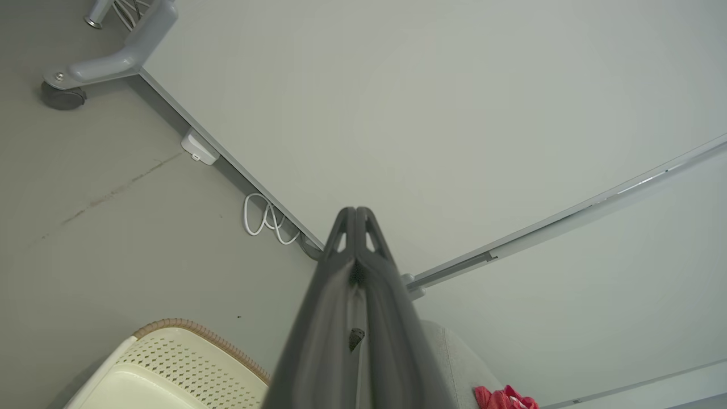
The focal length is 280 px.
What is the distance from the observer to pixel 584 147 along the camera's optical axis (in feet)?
2.219

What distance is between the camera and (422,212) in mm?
803

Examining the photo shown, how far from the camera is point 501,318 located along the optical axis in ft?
3.407

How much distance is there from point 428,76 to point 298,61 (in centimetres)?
28.9

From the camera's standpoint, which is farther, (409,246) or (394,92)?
(409,246)

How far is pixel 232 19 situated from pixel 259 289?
0.623 meters

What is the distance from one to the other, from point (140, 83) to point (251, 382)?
2.500ft

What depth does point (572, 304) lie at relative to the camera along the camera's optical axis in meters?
0.978

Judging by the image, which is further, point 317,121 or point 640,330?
point 640,330

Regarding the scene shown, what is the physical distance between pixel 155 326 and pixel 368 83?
57.6 centimetres

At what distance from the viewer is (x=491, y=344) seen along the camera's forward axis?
1.127m

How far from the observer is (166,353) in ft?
1.320

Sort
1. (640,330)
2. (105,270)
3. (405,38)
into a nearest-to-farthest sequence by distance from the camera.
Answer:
(105,270) < (405,38) < (640,330)

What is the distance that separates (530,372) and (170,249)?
150.5cm

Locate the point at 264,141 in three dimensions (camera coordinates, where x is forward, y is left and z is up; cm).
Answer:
(71.2, 25.6, 13.8)

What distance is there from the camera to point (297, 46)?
0.593 metres

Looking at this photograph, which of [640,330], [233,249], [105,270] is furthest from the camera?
[640,330]

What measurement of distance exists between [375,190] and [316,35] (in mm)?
398

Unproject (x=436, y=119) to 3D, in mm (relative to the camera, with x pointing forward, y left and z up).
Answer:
(661, -172, 180)

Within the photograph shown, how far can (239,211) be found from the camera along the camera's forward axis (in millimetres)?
772

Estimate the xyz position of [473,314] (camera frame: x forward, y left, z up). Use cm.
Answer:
(103.0, -41.0, -44.6)

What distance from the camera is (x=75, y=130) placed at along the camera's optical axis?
0.512 m

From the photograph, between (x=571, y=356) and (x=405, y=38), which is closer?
(x=405, y=38)
